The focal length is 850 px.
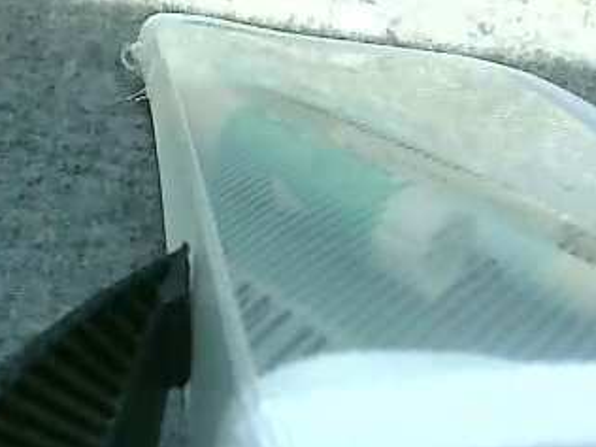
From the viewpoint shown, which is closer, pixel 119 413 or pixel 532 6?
pixel 119 413

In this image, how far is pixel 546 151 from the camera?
262mm

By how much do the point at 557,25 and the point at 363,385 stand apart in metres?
0.217

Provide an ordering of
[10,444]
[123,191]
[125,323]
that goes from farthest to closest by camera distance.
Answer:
[123,191], [125,323], [10,444]

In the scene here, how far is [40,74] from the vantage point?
27.1cm

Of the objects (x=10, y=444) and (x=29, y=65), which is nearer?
(x=10, y=444)

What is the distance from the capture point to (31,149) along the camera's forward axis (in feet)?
0.877

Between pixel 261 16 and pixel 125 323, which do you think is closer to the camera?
pixel 125 323

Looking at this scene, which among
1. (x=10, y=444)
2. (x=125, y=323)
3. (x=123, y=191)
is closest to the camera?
(x=10, y=444)

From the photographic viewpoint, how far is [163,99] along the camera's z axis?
10.35 inches

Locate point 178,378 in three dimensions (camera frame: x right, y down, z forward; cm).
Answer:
(-1.8, 2.3, 12.7)

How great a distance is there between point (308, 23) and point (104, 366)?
19.5 centimetres

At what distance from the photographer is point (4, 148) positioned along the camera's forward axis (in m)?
0.267

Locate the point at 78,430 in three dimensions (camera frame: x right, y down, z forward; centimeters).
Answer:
(-2.5, 2.3, 9.7)

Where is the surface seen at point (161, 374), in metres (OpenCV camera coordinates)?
(-0.019, 0.021, 0.120)

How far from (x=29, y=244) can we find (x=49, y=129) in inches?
1.48

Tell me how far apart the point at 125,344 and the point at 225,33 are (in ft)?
0.595

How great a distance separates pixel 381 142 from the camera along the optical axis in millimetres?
250

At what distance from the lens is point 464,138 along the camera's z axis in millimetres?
260

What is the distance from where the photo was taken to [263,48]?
0.898 feet

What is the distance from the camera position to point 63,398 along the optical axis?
102 millimetres

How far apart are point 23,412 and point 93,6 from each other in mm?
205

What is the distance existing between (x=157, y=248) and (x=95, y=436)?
0.171 m
